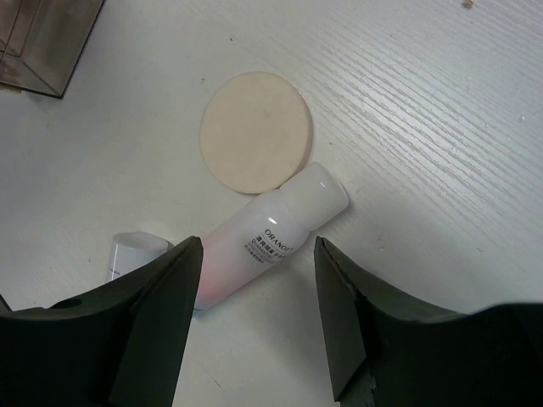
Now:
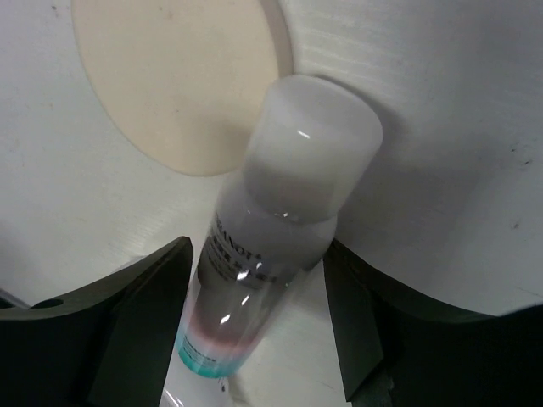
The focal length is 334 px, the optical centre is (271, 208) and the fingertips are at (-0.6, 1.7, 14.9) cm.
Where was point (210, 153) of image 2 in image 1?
[248, 182]
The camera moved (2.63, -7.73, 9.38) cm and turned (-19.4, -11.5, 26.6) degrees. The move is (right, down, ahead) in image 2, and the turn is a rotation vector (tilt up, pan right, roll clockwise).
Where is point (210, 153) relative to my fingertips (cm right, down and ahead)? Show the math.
Same point in image 1: (248, 182)
Lens distortion: small
With the camera's turn undone = (248, 182) rotated by (19.4, 11.5, -26.6) degrees = (277, 63)
Parallax in y = 63 - 153 = -90 px
Pixels from centre = 63 - 208 = -145 px
Depth = (focal length * move down - pixels from centre * move ahead) / parallax = (334 * (-7.73) - (-145) * 9.38) / (-90) = (-2581.82 - (-1360.1)) / (-90) = -1221.72 / (-90) = 13.6 cm
Right of the camera = (x - centre x) * depth / focal length = (210 - 271) * 13.6 / 334 = -2.5 cm
Down from the camera = (y - centre y) * depth / focal length = (153 - 208) * 13.6 / 334 = -2.2 cm
Offset = (right, down, depth) - fingertips = (-2.5, -2.2, 13.6) - (-0.6, 1.7, 14.9) = (-1.9, -3.9, -1.3) cm
Between the fingers? no
